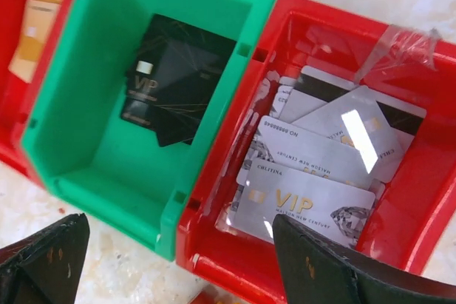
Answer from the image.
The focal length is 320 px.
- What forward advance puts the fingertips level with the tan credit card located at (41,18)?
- 0.21 metres.
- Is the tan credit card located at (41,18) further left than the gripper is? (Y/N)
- Y
